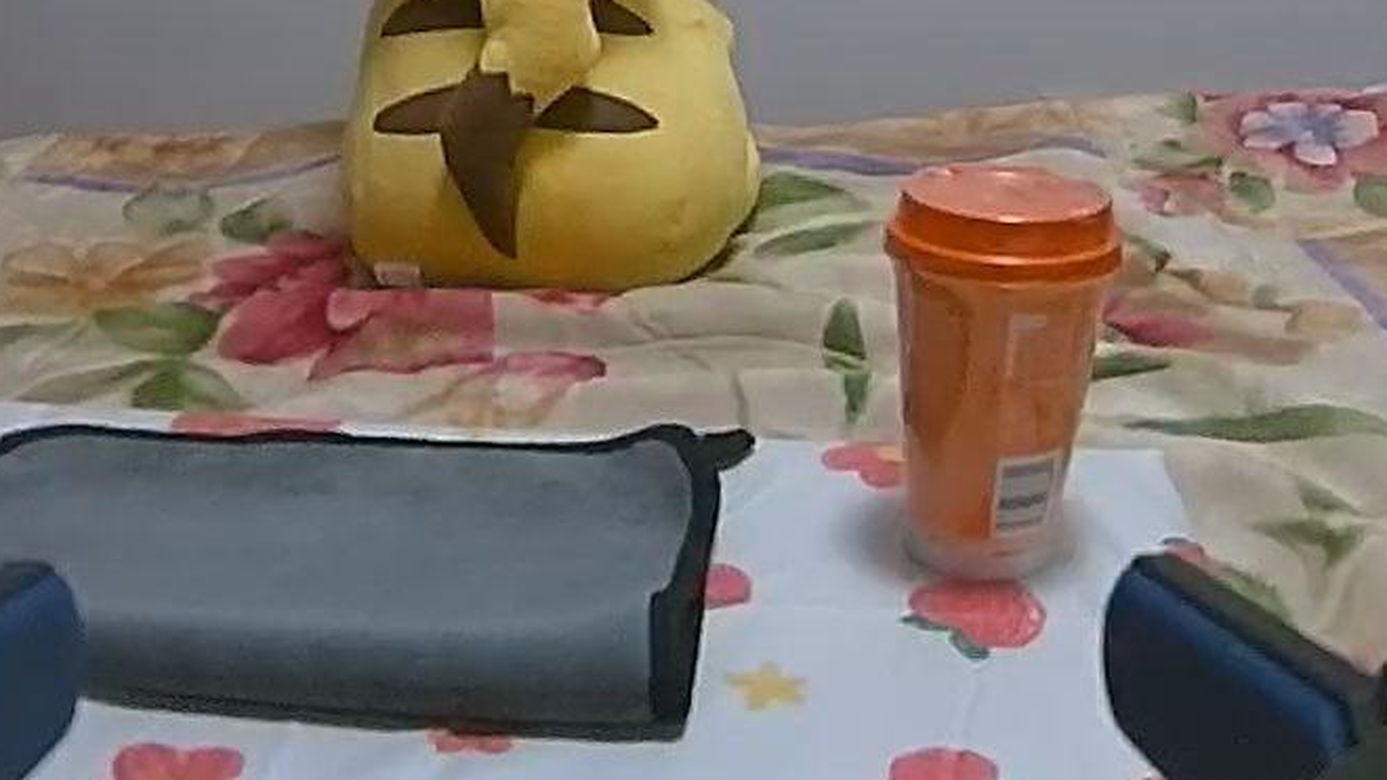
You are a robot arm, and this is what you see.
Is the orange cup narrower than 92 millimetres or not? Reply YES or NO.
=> YES
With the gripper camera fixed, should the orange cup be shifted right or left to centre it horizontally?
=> Left
